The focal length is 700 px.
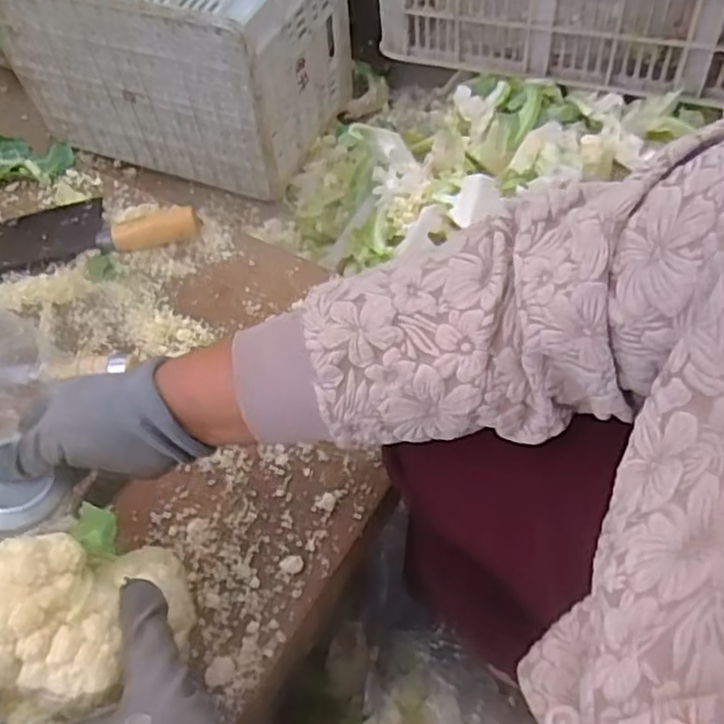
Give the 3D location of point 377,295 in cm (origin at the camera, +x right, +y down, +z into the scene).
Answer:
(0.8, -3.4, 35.4)

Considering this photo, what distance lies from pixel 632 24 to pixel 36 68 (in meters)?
0.849

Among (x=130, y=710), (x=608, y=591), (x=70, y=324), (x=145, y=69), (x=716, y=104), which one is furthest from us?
(x=145, y=69)

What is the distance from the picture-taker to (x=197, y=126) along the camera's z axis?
1037 mm

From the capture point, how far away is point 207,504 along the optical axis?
504 millimetres

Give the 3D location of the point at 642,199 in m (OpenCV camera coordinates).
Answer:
(0.113, -0.066, 0.289)

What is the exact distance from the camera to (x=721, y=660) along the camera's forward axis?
0.651 feet

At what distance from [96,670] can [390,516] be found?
36.1 cm

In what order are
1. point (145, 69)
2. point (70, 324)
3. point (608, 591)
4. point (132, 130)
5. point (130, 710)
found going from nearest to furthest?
1. point (608, 591)
2. point (130, 710)
3. point (70, 324)
4. point (145, 69)
5. point (132, 130)

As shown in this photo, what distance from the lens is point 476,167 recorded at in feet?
2.448

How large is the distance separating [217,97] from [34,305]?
48.7 cm

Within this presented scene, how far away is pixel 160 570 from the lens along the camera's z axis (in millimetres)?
383

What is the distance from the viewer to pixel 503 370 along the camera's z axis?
344mm

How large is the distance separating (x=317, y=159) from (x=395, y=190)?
16.87 inches

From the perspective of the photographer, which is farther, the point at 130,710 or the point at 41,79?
the point at 41,79

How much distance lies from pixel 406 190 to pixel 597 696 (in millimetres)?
586

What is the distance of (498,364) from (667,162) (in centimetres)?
11.3

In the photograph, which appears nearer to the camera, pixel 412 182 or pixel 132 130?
pixel 412 182

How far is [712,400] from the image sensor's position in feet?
0.797

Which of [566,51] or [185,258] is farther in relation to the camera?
[566,51]

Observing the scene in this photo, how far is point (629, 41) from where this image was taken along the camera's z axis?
0.746m

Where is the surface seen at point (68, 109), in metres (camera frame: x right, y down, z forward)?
(-0.484, -0.416, 1.098)

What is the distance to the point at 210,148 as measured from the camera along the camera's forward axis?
1073 millimetres
